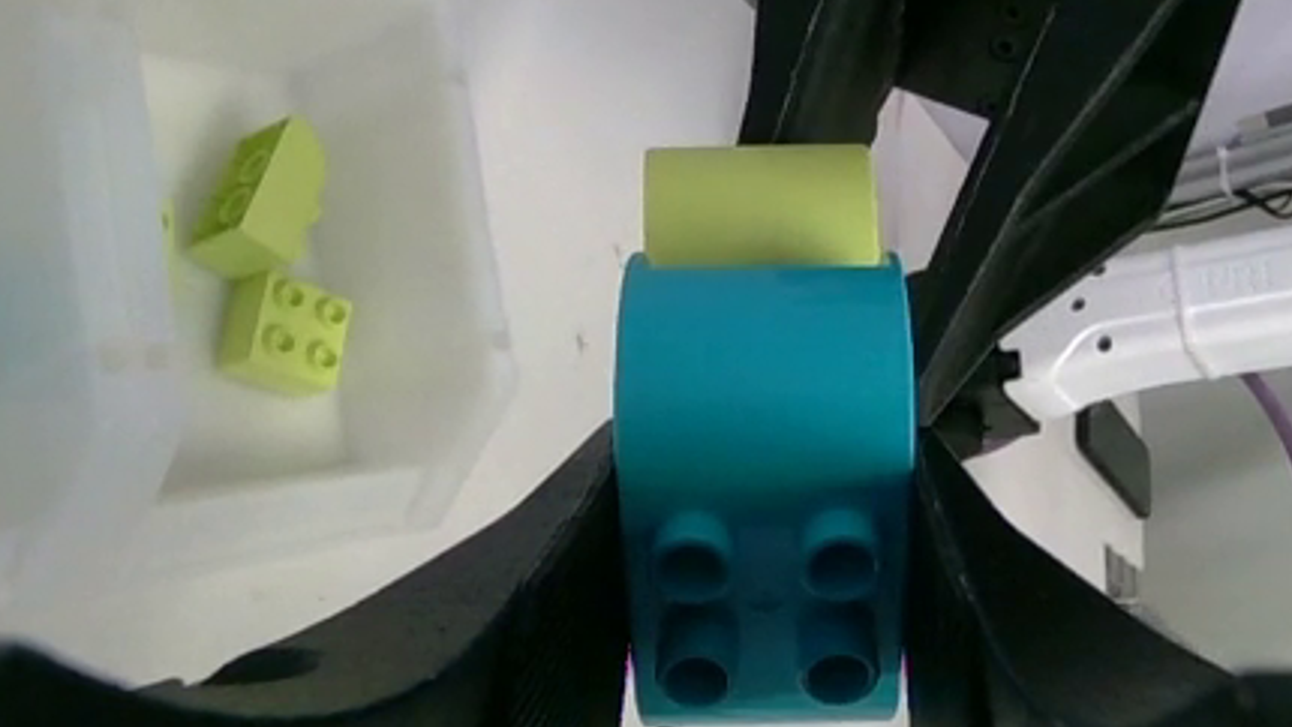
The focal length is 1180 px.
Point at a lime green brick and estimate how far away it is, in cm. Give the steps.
Position in the image: (286, 325)
Endpoints: (271, 388), (298, 280)
Apparent span = sqrt((298 - 271)^2 + (388 - 280)^2) = 111 px
Actual span ≈ 3.6 cm
Depth = focal length * actual span / apparent span = 1180 * 3.6 / 111 = 38.3 cm
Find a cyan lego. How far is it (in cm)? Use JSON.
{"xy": [767, 383], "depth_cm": 12.0}
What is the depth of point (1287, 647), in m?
2.176
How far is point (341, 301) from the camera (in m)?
0.395
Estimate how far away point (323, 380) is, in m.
0.387
